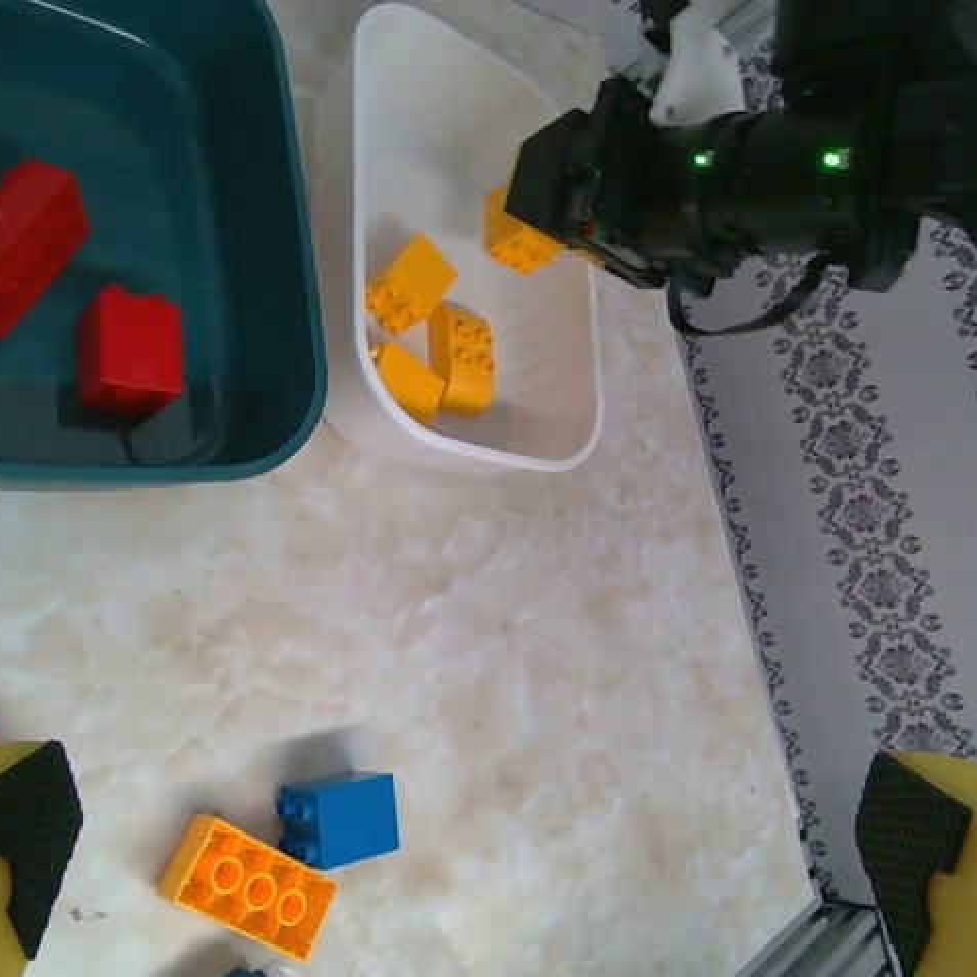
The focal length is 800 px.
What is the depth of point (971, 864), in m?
0.075
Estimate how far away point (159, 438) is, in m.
0.345
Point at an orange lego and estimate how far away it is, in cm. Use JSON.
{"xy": [226, 876], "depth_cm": 30.8}
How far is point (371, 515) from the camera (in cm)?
41.1
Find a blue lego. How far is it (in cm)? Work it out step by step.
Position in the image: (340, 819)
Opposite edges: (283, 831), (395, 811)
Apparent size = sqrt((395 - 283)**2 + (831 - 811)**2) = 114 px
Real size ~ 4.8 cm
Distance = focal length * real size / apparent size = 800 * 4.8 / 114 = 33.7 cm
